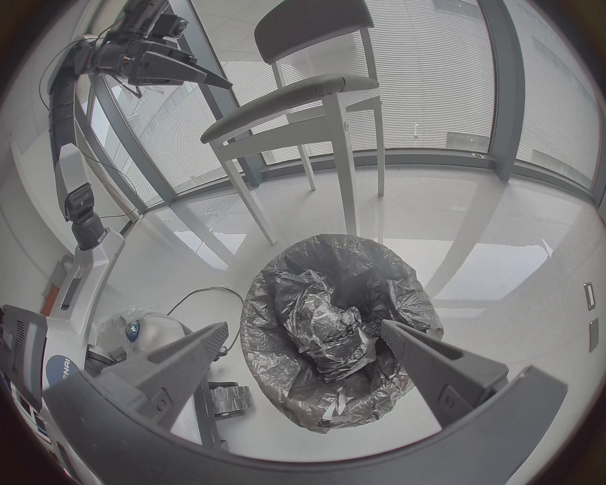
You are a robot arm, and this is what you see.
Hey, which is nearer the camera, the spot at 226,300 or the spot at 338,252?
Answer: the spot at 338,252
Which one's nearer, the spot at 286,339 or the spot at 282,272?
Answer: the spot at 286,339
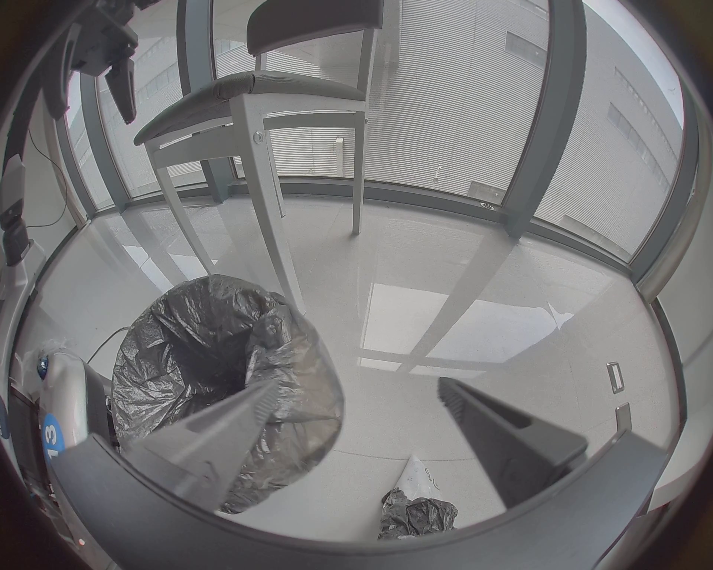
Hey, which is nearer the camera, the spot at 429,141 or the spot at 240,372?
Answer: the spot at 240,372
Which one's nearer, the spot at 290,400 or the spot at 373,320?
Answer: the spot at 290,400
